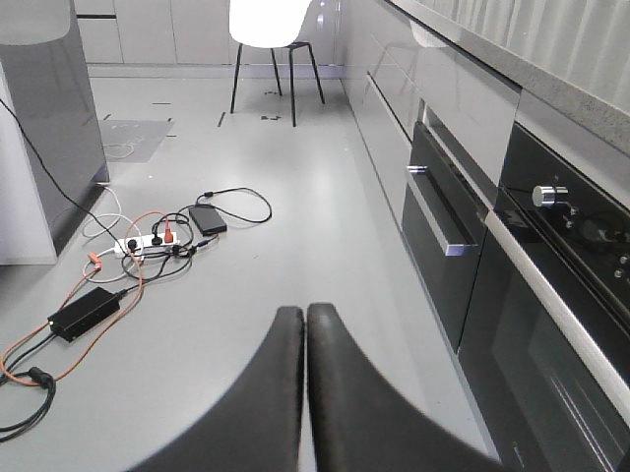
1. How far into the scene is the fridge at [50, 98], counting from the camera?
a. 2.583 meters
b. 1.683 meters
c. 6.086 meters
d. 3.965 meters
b
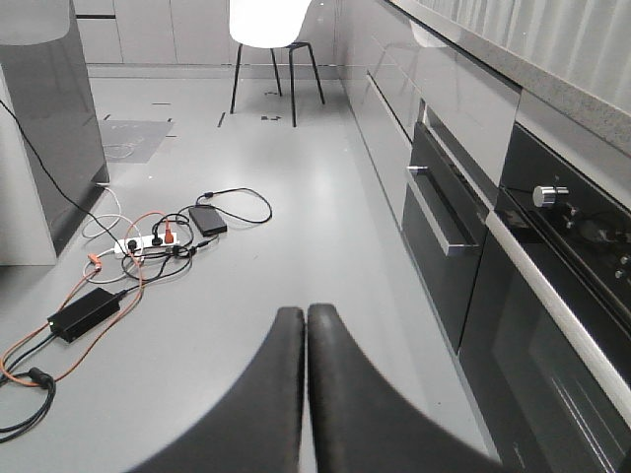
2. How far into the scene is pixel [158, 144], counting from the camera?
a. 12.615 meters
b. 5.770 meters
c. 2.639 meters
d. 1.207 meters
c
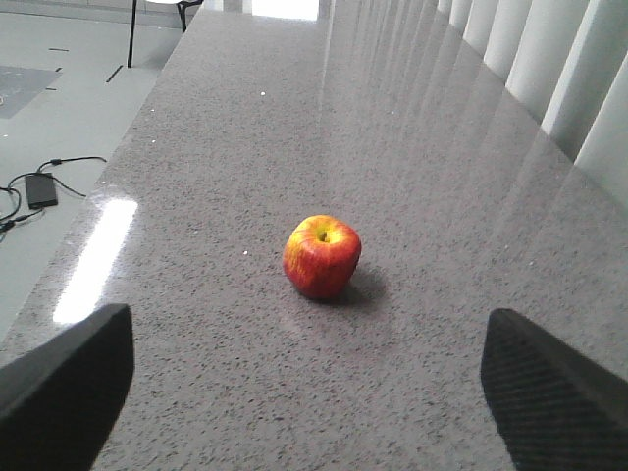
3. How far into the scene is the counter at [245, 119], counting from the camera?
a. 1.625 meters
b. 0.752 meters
b
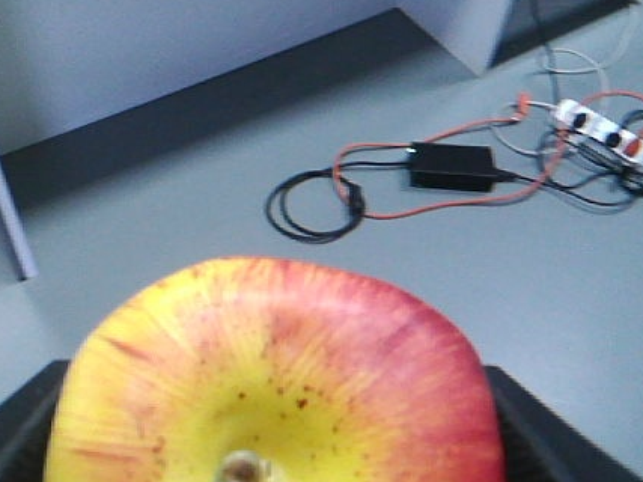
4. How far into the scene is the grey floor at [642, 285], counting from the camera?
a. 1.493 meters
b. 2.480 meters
a
